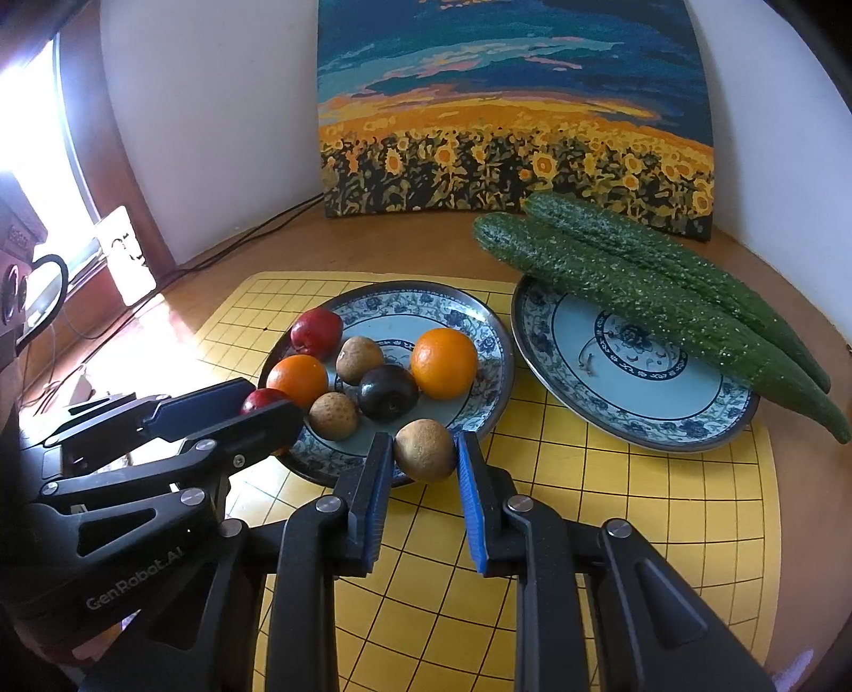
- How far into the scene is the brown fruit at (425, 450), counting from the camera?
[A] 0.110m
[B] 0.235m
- [A]
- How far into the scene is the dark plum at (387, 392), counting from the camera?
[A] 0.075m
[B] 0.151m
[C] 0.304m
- [B]
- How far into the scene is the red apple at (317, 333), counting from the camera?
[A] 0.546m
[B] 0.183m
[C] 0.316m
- [B]
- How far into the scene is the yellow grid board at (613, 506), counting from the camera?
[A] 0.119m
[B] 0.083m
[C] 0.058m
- [A]
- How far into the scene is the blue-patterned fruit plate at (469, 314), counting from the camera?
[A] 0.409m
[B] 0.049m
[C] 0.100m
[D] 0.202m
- [D]
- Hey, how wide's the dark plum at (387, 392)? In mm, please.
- 29mm.
